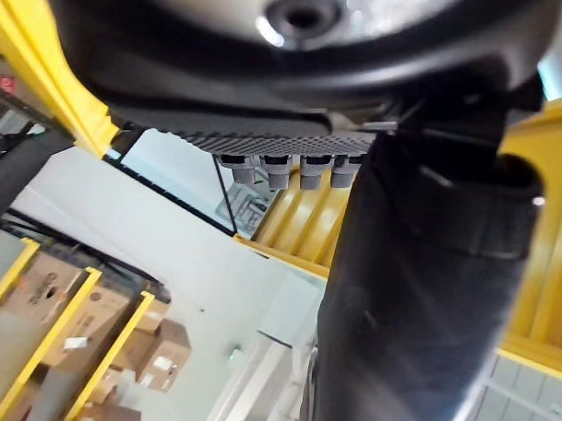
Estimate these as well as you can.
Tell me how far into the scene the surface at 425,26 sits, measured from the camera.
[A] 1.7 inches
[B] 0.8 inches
A
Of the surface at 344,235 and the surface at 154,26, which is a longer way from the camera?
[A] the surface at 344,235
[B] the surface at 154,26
A
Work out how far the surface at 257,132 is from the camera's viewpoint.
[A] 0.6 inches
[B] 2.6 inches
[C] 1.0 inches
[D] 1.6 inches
B
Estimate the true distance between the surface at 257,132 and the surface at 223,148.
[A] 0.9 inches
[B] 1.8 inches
A
